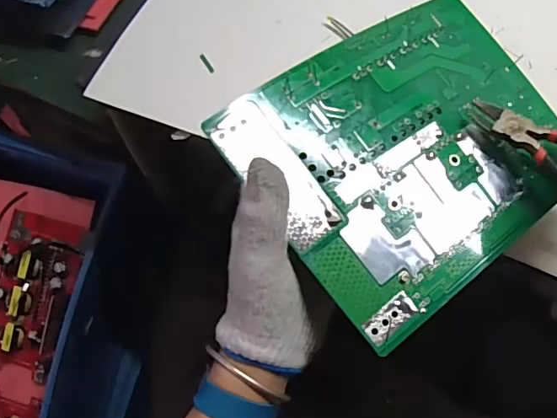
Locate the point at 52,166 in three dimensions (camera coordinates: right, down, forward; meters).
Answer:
(-0.281, -0.064, 0.597)

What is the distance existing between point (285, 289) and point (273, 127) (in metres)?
0.094

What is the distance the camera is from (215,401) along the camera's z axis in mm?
299

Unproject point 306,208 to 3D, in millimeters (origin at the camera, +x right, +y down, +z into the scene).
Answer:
(16, 0, 291)

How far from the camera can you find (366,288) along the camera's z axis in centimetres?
28.1

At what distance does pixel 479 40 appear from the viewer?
337 mm

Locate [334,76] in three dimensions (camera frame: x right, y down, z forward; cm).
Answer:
(3.1, -8.3, 31.7)

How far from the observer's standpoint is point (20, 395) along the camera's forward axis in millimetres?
577

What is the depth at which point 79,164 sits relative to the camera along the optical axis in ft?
1.944

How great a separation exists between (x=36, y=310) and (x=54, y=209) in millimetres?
126

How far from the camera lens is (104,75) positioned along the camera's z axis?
0.390m

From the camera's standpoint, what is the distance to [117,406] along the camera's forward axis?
0.750 m

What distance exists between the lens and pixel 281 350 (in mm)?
295

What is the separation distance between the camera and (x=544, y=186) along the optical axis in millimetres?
305
